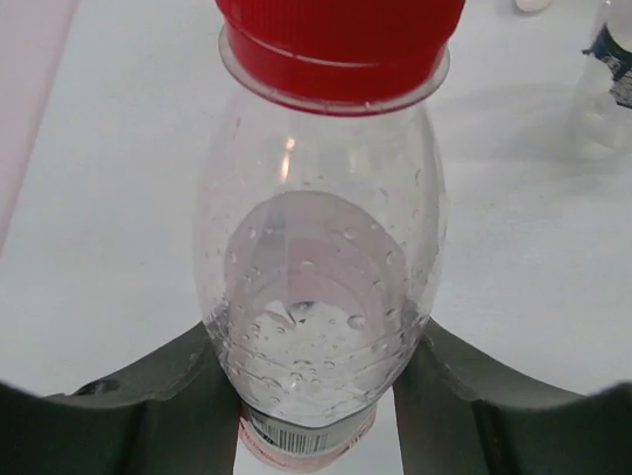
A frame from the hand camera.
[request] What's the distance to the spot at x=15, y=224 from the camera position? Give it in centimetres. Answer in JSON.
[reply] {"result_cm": 57.1}
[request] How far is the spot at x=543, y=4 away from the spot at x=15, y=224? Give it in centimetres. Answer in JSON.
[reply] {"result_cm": 62.0}
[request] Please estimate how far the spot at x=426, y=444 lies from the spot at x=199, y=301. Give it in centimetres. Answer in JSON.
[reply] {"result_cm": 34.8}
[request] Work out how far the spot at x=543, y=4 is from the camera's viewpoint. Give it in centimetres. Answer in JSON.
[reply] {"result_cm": 36.7}
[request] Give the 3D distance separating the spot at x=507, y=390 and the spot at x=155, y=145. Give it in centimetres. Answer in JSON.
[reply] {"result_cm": 50.1}
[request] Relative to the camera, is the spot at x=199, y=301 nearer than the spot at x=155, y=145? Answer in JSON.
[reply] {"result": true}
